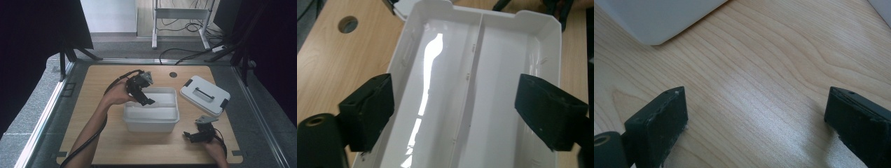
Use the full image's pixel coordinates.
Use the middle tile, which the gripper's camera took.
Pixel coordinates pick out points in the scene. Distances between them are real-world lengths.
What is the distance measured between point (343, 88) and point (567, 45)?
464 mm

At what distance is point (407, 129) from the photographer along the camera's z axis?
9.99 inches

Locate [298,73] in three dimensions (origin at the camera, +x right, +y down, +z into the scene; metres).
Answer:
(-0.317, -0.022, 0.326)

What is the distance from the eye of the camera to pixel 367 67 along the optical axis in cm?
32.0

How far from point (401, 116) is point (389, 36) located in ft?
0.62

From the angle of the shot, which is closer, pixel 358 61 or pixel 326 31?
pixel 358 61

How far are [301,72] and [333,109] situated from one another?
12.2 cm

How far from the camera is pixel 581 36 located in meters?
0.31

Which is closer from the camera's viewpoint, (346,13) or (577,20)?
(577,20)

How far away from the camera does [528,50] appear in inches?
10.77

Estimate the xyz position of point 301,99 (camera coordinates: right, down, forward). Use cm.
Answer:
(-29.4, 3.2, 30.8)

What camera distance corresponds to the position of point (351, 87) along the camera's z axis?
30.9cm

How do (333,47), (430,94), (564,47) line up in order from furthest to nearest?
(333,47)
(564,47)
(430,94)

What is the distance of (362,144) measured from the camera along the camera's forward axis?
71 mm

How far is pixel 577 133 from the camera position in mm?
69

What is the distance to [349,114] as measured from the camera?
66 millimetres

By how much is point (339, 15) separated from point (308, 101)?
0.691 ft
